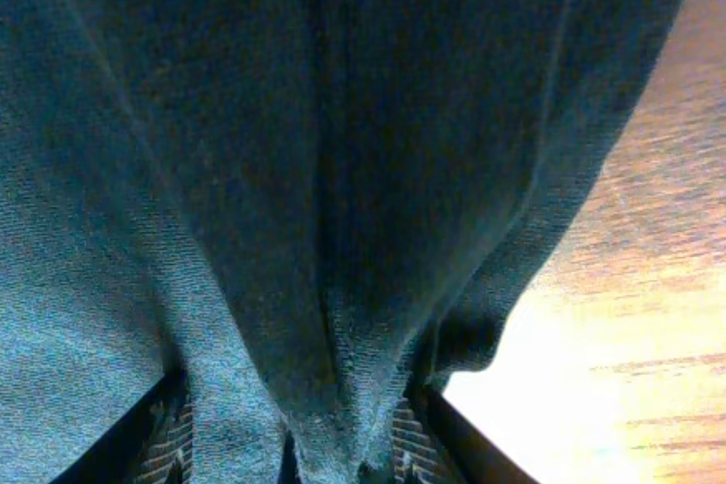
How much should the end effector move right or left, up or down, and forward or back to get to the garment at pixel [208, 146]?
Seen from the gripper's frame, the fingertips reach the garment at pixel [208, 146] by moving 0.9 centimeters to the left, 5.3 centimeters up and 1.2 centimeters back.

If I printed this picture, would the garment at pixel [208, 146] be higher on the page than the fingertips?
Yes.

